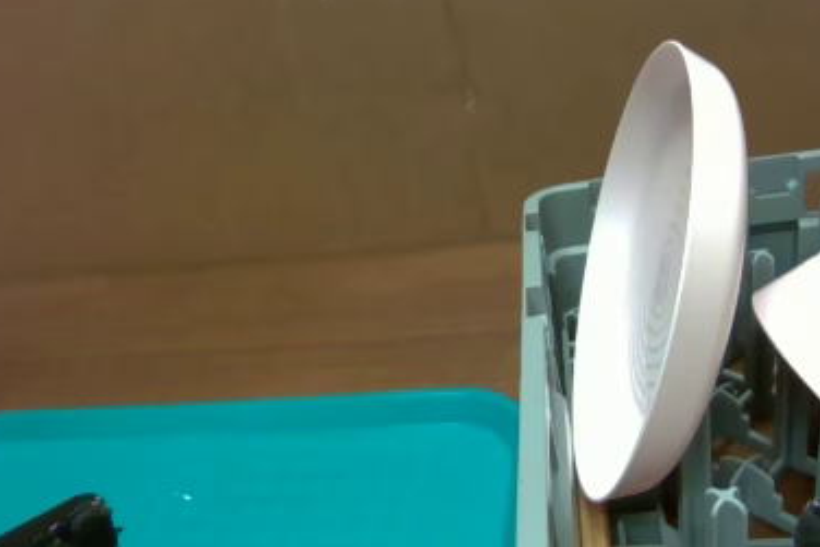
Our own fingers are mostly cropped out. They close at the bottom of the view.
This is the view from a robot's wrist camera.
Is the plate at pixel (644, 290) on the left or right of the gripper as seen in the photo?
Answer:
Right
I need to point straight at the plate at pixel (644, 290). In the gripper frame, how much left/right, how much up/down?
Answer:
Right: 9.0 cm and down: 7.5 cm
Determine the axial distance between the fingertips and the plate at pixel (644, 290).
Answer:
23.1 cm
